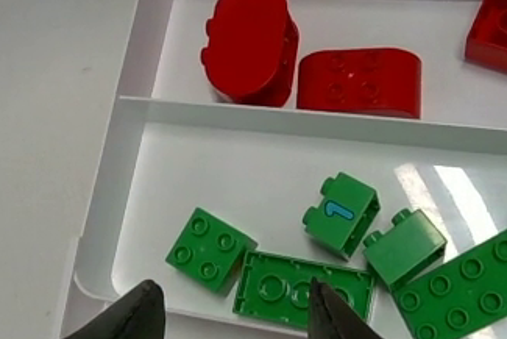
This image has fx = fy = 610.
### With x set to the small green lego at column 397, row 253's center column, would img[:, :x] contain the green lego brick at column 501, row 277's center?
no

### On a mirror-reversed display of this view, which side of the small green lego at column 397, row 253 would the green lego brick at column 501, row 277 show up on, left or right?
left

